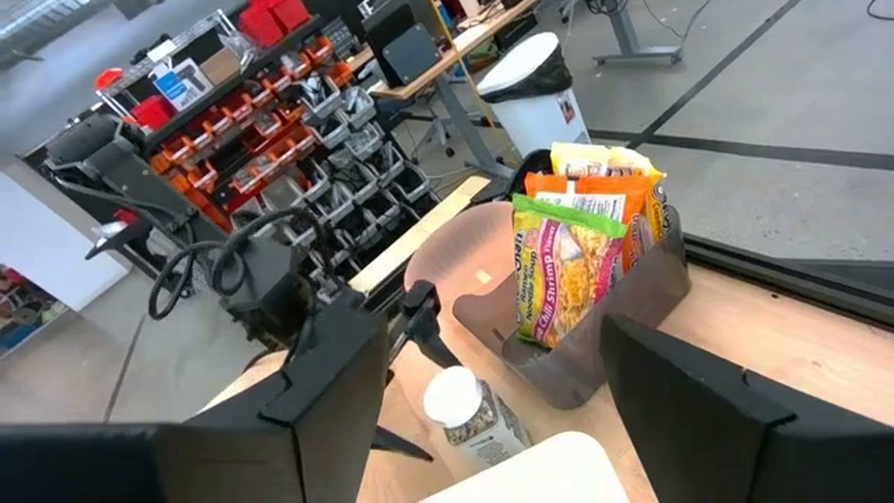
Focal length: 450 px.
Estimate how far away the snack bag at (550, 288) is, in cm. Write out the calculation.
Actual size ≈ 12.6 cm
Opposite edges: (537, 341), (571, 208)
Size in the image = √((571 - 537)² + (341 - 208)²) = 137 px
Distance from the camera = focal length × actual size / size in the image = 450 × 12.6 / 137 = 41.4 cm
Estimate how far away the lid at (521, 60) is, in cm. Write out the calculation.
Actual size ≈ 44.3 cm
Opposite edges: (479, 92), (556, 36)
Size in the image = √((556 - 479)² + (92 - 36)²) = 95 px
Distance from the camera = focal length × actual size / size in the image = 450 × 44.3 / 95 = 209.8 cm
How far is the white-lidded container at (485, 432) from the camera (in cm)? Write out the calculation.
Actual size ≈ 4.8 cm
Opposite edges: (449, 440), (498, 396)
Size in the image = √((498 - 449)² + (440 - 396)²) = 66 px
Distance from the camera = focal length × actual size / size in the image = 450 × 4.8 / 66 = 32.7 cm
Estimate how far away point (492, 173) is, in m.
2.674
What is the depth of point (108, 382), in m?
3.400
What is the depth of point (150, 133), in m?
1.843
